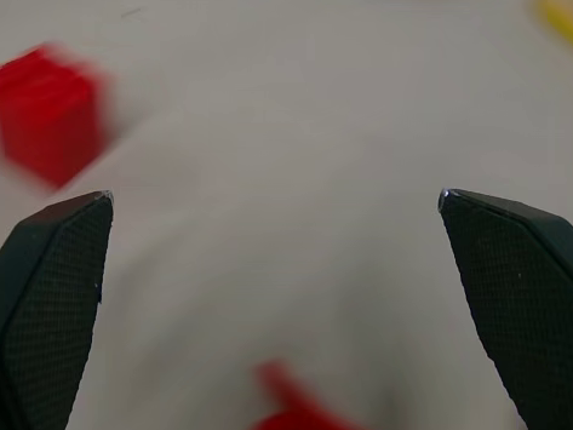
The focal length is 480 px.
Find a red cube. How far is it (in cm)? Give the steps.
Location: (45, 97)
Endpoints: (21, 57), (80, 169)
Size in the image = sqrt((80 - 21)^2 + (169 - 57)^2) = 127 px
Real size ≈ 4.5 cm
Distance from the camera = focal length * real size / size in the image = 480 * 4.5 / 127 = 17.0 cm
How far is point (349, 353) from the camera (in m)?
0.142
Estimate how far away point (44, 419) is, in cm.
6.6
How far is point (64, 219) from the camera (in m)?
0.077
